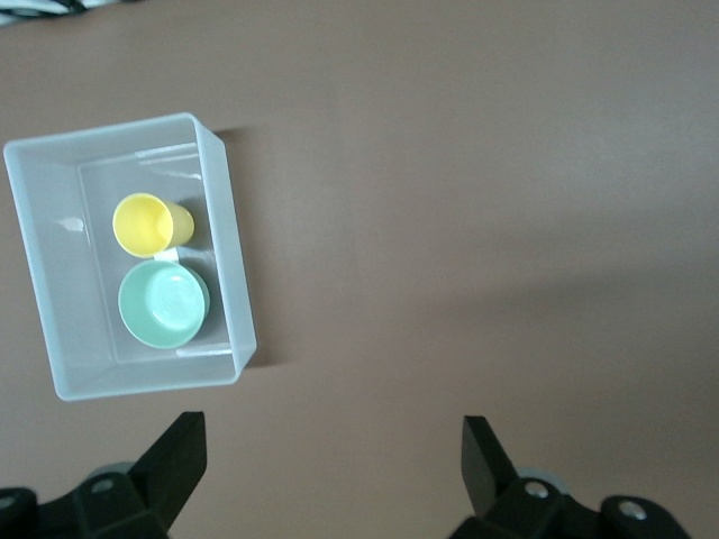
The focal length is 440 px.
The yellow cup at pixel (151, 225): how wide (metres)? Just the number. 0.090
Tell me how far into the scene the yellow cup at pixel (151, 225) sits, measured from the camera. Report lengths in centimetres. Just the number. 58.0
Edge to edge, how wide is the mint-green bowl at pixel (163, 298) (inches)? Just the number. 4.7
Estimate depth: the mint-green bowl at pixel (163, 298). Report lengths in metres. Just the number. 0.621
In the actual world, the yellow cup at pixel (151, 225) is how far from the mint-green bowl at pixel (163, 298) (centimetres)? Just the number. 10.8
